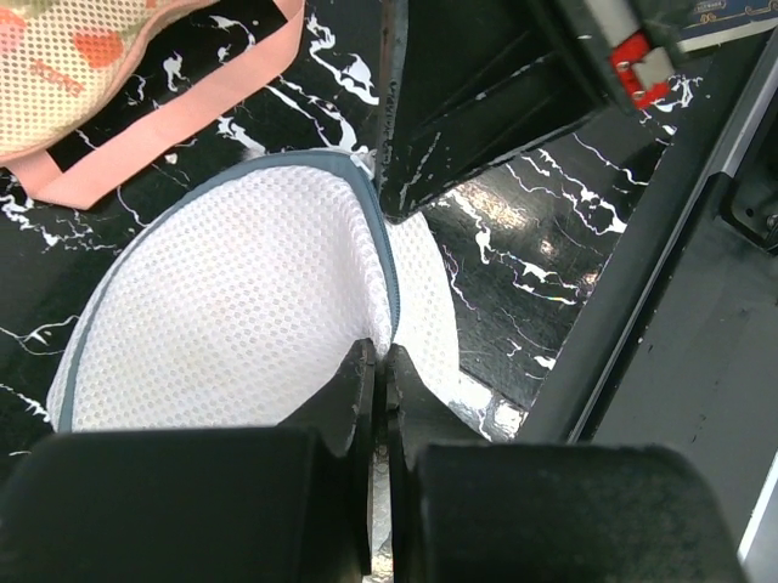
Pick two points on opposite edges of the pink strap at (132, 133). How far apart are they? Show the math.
Real span ≈ 17.4 cm
Opposite edges: (32, 195), (302, 30)
Apparent span = √((302 − 32)² + (195 − 30)²) = 316 px
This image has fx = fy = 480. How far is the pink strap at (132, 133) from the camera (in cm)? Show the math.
Depth = focal length × real span / apparent span = 480 × 17.4 / 316 = 26.4 cm
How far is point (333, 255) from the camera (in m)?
0.16
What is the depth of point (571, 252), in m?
0.30
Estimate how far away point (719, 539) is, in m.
0.03
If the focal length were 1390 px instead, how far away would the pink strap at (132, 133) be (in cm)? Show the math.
Depth = focal length × real span / apparent span = 1390 × 17.4 / 316 = 76.5 cm
